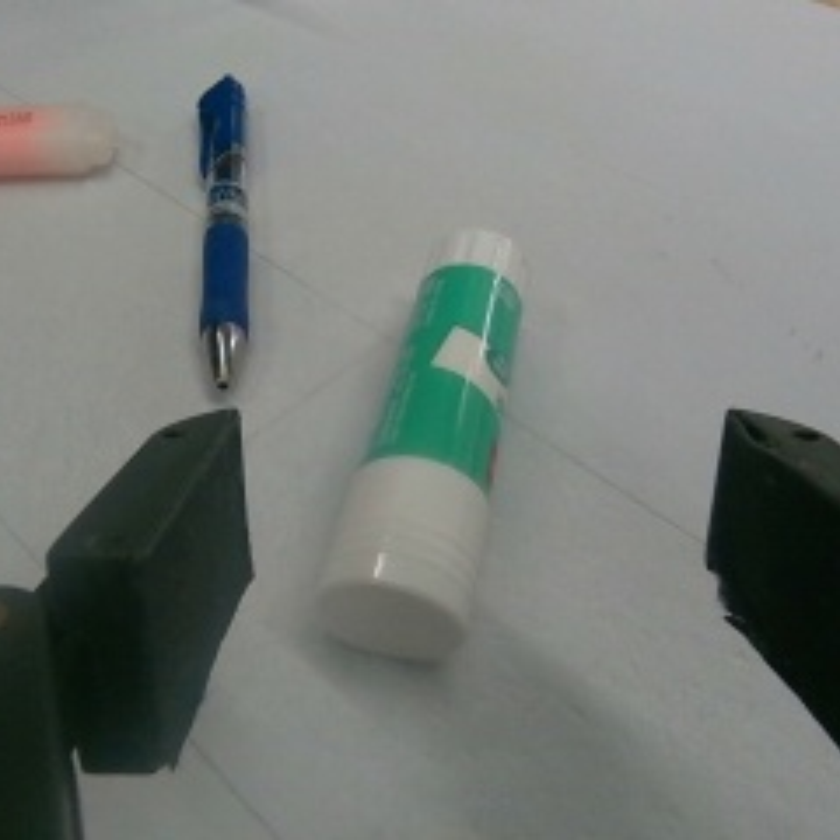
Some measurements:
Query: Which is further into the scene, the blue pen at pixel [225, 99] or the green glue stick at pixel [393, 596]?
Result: The blue pen.
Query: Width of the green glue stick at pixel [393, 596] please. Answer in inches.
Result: 0.9in.
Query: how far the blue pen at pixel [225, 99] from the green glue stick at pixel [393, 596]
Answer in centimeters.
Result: 19.3cm.
